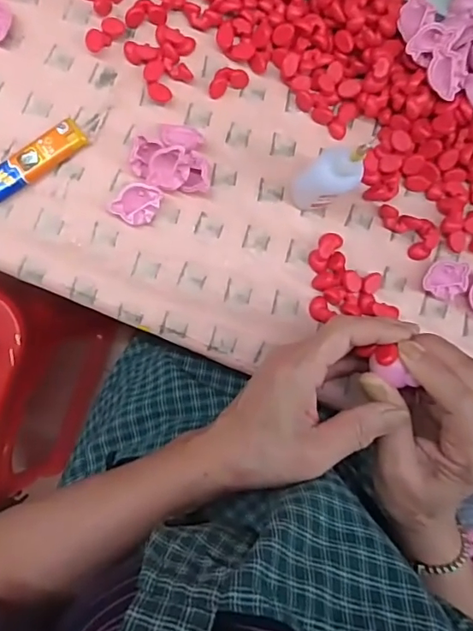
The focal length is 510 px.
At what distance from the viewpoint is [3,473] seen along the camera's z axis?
0.685 m

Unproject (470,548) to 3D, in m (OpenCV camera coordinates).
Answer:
(0.491, 0.482, 1.178)

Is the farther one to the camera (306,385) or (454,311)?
(454,311)

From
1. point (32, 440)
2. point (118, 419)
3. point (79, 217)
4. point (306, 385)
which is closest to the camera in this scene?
point (306, 385)

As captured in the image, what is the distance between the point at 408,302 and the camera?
0.393 metres

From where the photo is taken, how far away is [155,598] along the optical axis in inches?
9.23

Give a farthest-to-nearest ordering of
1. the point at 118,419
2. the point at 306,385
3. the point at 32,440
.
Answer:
the point at 32,440, the point at 118,419, the point at 306,385

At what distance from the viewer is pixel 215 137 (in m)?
0.370

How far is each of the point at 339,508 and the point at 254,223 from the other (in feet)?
0.636

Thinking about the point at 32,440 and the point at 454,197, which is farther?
the point at 32,440

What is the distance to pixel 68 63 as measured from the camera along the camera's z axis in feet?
1.166

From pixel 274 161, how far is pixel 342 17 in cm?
11.7

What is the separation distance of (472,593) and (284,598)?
195 mm

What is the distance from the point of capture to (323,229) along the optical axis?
1.251 ft

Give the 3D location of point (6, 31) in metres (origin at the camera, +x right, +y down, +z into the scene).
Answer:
(-0.167, -0.207, 0.338)

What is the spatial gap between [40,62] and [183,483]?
31.4 centimetres

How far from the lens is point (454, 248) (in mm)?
385

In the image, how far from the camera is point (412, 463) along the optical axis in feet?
1.102

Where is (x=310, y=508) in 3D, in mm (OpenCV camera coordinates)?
(39, 103, 297)

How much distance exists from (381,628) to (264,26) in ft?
1.256

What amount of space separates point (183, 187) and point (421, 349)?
0.626ft

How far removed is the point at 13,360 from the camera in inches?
23.38

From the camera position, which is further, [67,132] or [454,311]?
[454,311]
